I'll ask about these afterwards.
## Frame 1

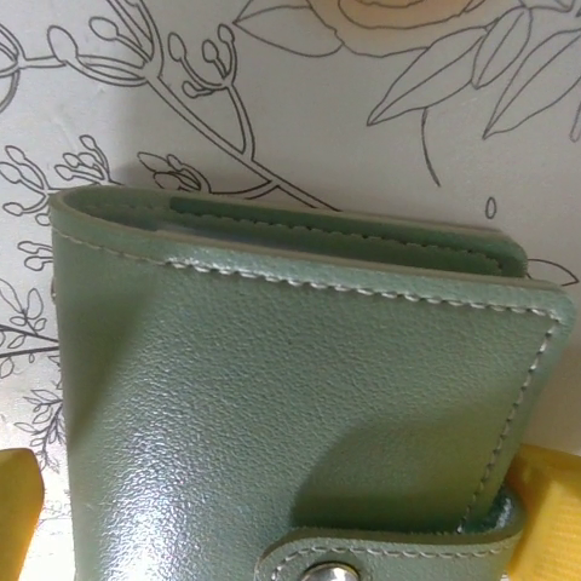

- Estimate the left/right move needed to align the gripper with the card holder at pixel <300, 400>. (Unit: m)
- right by 0.005 m
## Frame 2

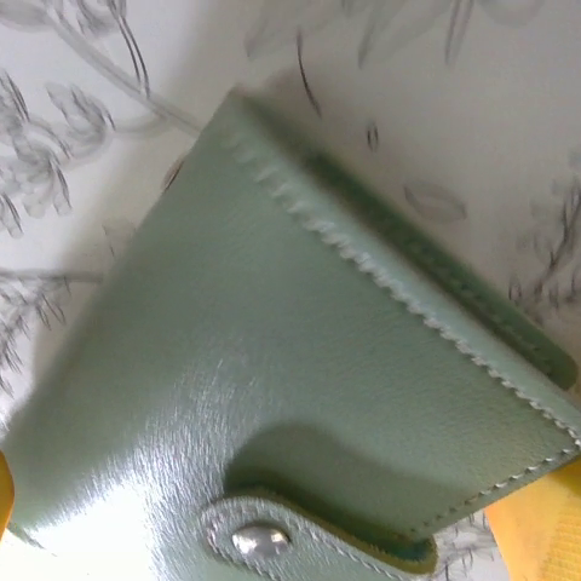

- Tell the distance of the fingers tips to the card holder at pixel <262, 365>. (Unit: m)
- roughly 0.035 m
